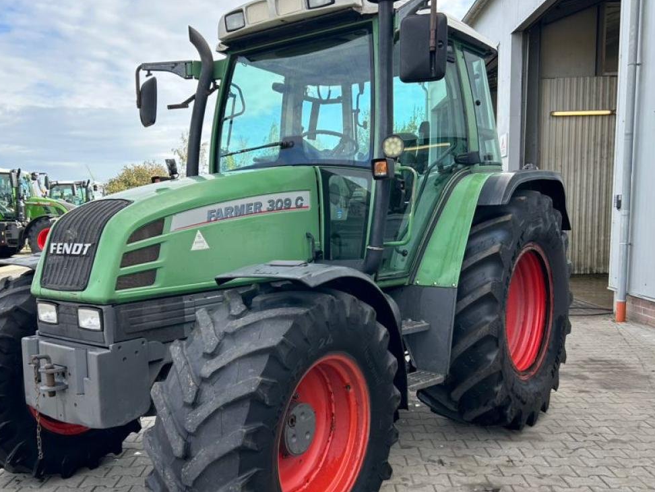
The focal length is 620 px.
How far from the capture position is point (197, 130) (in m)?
3.69

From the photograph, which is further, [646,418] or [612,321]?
[612,321]

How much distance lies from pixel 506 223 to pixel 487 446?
1.33 metres

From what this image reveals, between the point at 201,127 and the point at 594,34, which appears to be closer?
the point at 201,127

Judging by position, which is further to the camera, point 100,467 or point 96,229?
point 100,467

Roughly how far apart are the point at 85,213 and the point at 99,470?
152 cm

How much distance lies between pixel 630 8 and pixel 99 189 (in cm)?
2101

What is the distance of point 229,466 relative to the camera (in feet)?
6.58

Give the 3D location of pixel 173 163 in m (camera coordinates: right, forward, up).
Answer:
(-0.99, 3.98, 0.53)

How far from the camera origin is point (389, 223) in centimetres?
350

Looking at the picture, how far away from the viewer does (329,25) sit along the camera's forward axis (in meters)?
3.31

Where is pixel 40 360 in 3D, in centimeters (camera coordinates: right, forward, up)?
(-121, 253, -48)

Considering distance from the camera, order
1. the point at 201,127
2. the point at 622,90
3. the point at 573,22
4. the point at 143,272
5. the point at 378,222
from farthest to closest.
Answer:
the point at 573,22 → the point at 622,90 → the point at 201,127 → the point at 378,222 → the point at 143,272

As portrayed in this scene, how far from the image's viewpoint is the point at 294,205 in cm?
310

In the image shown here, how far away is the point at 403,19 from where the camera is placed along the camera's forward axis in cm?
274

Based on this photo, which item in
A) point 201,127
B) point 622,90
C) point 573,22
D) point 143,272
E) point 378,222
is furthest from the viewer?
point 573,22

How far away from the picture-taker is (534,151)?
456 inches

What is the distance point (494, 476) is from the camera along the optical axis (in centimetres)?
325

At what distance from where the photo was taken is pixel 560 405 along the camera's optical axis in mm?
4449

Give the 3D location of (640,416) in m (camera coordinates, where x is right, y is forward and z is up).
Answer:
(2.08, 4.20, -1.14)

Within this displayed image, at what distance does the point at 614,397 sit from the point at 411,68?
3.20 metres

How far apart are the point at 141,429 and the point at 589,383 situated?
348 centimetres

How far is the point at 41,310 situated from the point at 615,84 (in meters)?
11.1
